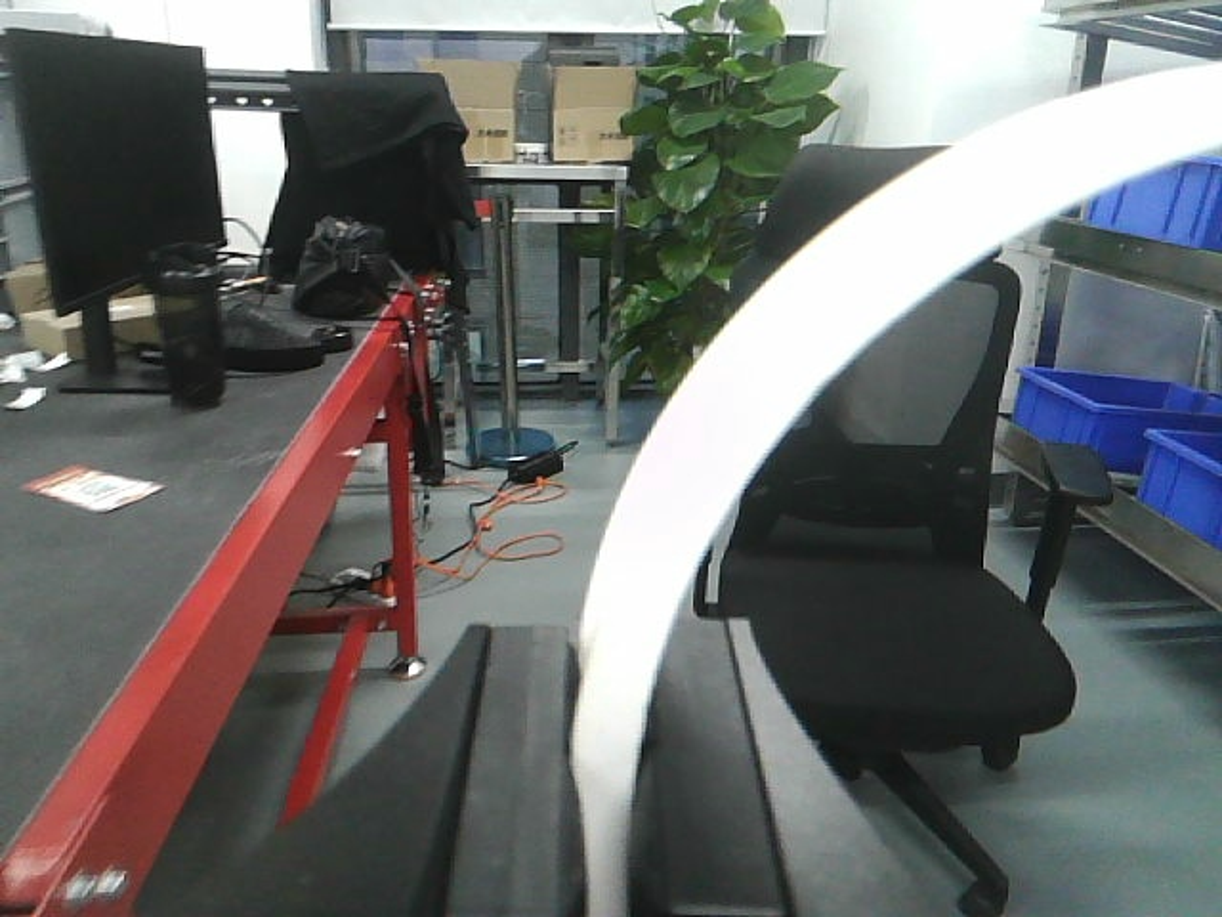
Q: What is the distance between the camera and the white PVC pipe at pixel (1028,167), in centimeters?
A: 7.8 cm.
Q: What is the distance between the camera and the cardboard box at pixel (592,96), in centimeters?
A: 282.1 cm.
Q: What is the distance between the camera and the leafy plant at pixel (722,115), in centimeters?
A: 274.9 cm.
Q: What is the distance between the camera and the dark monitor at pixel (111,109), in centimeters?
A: 118.9 cm.
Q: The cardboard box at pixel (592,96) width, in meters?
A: 0.201 m.
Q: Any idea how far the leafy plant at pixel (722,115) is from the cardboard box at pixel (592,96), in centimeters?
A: 39.3 cm.
